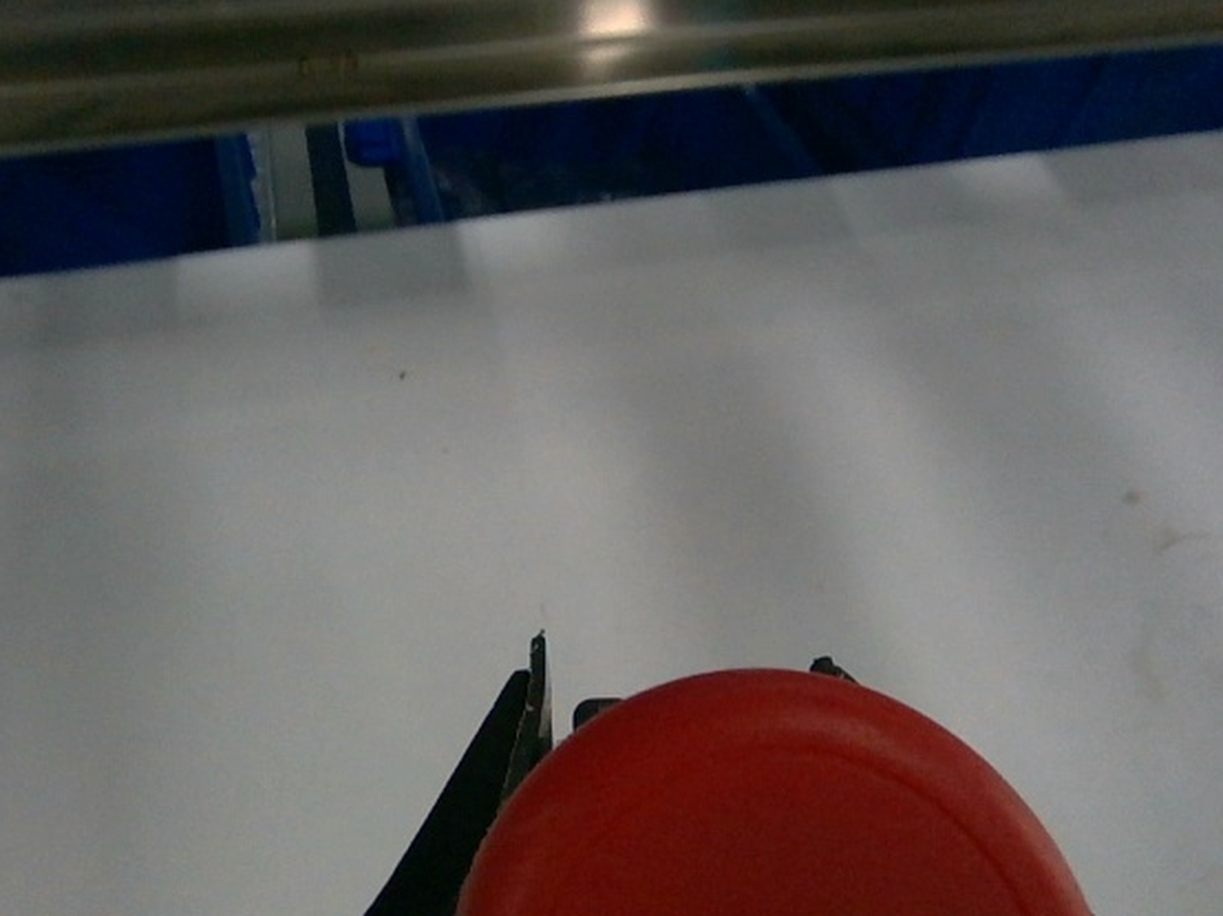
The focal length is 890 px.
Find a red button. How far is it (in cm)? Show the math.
Position in the image: (778, 839)
Opposite edges: (482, 844), (1054, 844)
Apparent span = 1054 - 482 = 572 px
Real span ≈ 4.0 cm
Distance from the camera = focal length * real span / apparent span = 890 * 4.0 / 572 = 6.2 cm
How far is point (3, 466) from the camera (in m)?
0.276
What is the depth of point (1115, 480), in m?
0.313
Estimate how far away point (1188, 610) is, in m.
0.289
